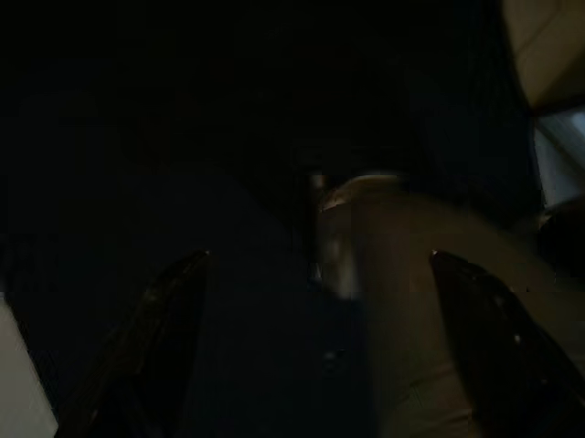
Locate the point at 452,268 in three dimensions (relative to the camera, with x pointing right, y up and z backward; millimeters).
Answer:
(42, -13, -97)

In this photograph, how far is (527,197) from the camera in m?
0.712

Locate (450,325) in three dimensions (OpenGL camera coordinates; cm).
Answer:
(4.1, -2.9, -9.9)

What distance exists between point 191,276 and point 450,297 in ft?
0.222

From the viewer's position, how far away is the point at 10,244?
59.1 cm

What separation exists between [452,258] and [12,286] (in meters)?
0.700

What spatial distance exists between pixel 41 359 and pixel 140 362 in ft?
2.230

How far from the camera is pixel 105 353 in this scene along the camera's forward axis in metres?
0.069

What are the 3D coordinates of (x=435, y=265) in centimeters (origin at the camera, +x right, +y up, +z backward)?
(4.1, -1.3, -10.7)

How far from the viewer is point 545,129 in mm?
702

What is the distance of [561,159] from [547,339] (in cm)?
80.3

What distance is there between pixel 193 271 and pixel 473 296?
0.068 m

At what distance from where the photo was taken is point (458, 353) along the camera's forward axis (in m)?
0.094

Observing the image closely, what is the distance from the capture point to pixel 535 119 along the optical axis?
0.696m

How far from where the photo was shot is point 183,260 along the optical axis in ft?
0.313

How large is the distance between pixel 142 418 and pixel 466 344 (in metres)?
0.074

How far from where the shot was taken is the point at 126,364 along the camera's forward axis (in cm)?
6.6

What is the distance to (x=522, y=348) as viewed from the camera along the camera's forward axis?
0.228ft
